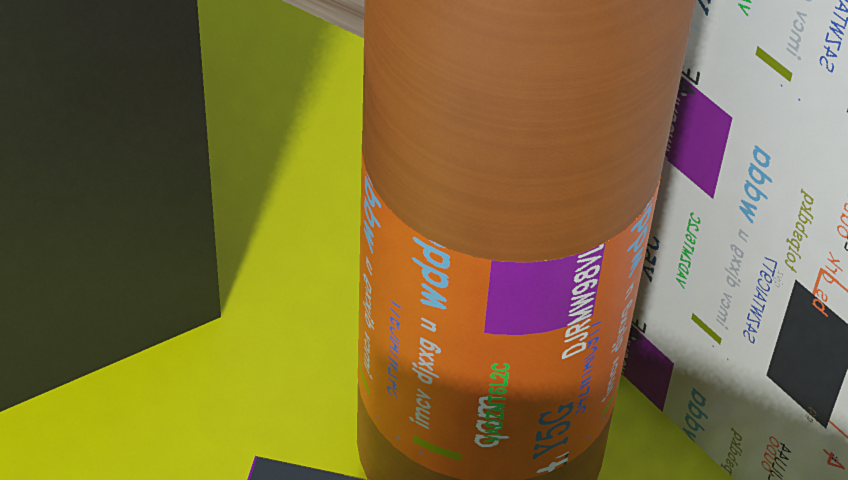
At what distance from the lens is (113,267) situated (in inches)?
25.79

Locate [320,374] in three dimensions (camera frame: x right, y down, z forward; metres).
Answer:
(-0.037, 0.049, 0.695)

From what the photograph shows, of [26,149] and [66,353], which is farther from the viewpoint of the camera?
[66,353]

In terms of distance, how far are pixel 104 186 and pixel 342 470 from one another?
13.2 centimetres

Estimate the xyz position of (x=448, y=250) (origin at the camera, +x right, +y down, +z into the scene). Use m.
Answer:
(0.007, 0.003, 0.535)

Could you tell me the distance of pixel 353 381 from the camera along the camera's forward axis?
0.694m

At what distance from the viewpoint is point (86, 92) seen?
58.7 centimetres

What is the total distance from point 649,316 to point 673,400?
36mm

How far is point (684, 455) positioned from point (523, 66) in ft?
0.812

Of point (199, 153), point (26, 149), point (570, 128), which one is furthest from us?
point (199, 153)

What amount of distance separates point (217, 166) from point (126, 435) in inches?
5.06

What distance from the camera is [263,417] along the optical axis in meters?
0.682

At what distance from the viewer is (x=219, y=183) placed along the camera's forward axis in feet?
2.462

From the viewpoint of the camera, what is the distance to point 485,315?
0.553 meters

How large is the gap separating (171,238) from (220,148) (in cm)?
10.7

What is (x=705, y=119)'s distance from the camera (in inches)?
22.81

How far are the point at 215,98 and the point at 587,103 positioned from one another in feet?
1.049

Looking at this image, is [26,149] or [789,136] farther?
[26,149]

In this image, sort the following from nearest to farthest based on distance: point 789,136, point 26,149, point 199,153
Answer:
point 789,136, point 26,149, point 199,153

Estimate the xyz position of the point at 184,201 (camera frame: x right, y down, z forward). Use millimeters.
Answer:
(-81, -13, 650)

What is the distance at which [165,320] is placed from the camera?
69.3 centimetres

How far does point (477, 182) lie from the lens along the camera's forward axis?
509 millimetres
